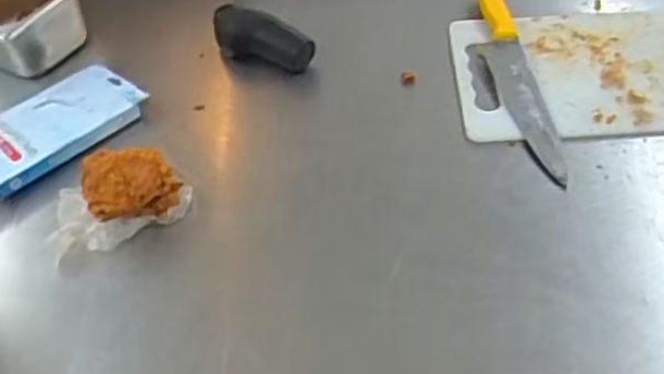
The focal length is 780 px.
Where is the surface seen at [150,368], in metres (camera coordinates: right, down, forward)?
(-0.164, 0.163, 0.728)

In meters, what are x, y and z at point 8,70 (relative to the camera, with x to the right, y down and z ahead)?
(-0.428, -0.155, 1.060)

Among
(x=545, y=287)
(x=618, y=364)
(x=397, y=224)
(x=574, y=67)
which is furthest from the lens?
(x=574, y=67)

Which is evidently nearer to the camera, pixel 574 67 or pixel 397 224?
pixel 397 224

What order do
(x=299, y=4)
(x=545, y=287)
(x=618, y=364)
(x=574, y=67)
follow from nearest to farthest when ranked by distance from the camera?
(x=618, y=364) → (x=545, y=287) → (x=574, y=67) → (x=299, y=4)

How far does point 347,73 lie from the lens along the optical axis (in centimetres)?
100.0

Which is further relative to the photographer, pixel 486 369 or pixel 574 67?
pixel 574 67

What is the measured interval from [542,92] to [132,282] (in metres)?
0.521

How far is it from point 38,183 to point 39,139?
0.051 meters

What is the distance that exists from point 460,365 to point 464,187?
228 millimetres

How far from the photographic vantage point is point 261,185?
0.900m

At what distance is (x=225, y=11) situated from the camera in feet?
3.360

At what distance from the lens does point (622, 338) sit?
709 mm

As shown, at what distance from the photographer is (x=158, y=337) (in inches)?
29.60

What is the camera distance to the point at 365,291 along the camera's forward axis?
2.553 feet

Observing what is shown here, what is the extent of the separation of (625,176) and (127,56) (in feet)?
2.105

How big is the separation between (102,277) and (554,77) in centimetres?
57.5

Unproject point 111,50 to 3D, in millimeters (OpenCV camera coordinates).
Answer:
(-290, -179, 1046)

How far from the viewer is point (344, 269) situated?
799mm

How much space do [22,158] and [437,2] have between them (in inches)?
22.70

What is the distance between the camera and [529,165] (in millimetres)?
866

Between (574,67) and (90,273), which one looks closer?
(90,273)

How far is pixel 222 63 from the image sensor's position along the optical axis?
104.1 cm
